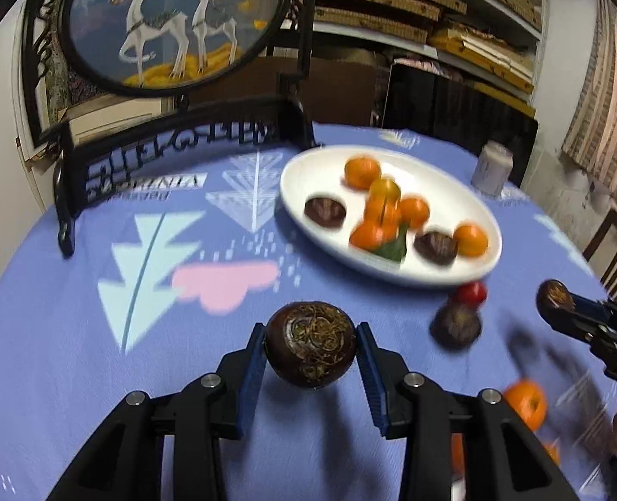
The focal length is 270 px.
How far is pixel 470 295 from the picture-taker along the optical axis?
0.623ft

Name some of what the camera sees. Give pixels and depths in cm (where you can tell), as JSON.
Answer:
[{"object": "green leaf", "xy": [393, 249], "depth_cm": 19.0}, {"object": "dark brown fruit", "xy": [311, 345], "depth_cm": 10.1}, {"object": "small red fruit", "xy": [471, 293], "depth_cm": 19.0}, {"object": "can", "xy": [492, 169], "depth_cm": 36.2}, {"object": "cloth", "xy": [389, 326], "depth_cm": 18.6}, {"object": "white oval plate", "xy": [317, 241]}]

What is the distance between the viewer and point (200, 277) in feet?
0.67

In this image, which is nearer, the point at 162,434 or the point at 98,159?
the point at 162,434

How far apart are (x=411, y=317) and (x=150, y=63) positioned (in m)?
0.39

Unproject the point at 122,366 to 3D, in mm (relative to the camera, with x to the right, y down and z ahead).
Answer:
(-130, 79, 137)

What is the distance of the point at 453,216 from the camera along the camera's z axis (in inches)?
11.97

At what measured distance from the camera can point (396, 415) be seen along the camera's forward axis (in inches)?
2.40

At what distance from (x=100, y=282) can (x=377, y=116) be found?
1.16 metres

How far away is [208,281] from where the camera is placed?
20.2 cm

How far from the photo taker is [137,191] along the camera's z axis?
0.963 ft

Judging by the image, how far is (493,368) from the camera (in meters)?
0.16

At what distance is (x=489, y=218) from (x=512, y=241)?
78mm

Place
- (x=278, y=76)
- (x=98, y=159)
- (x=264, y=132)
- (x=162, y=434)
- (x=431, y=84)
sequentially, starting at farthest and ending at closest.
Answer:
(x=431, y=84)
(x=264, y=132)
(x=278, y=76)
(x=98, y=159)
(x=162, y=434)

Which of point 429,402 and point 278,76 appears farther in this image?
point 278,76

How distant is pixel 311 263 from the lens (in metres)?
0.23

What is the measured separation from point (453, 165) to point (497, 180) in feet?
0.39

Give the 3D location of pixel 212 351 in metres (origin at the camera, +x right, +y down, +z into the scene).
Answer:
(-0.064, 0.066, 0.159)
